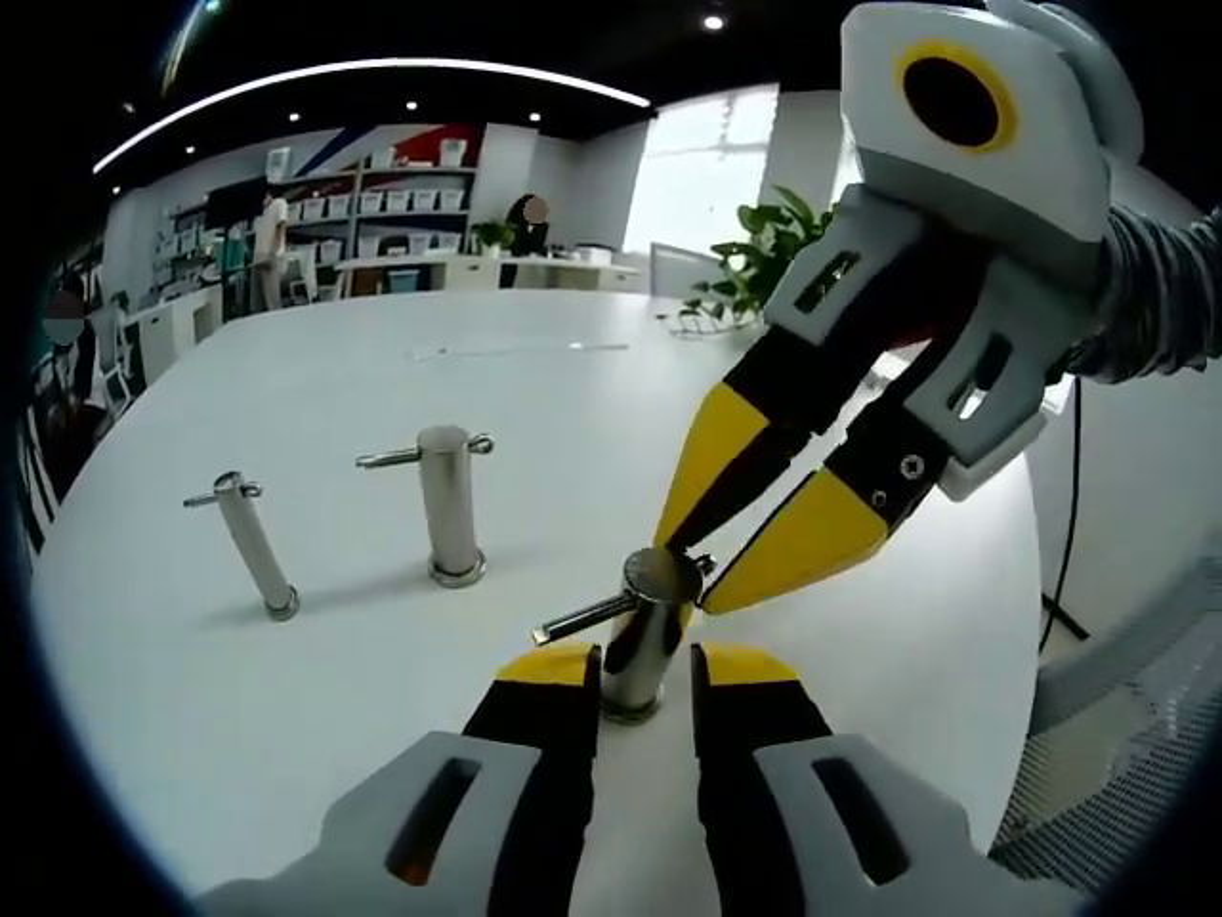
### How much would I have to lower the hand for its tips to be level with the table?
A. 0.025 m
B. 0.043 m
A

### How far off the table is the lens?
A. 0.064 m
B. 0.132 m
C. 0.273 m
B

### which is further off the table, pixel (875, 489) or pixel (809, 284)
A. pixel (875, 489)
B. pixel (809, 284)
B

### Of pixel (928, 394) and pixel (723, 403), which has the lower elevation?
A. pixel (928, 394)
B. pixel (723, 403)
B

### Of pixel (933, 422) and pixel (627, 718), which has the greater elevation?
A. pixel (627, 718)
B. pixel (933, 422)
B

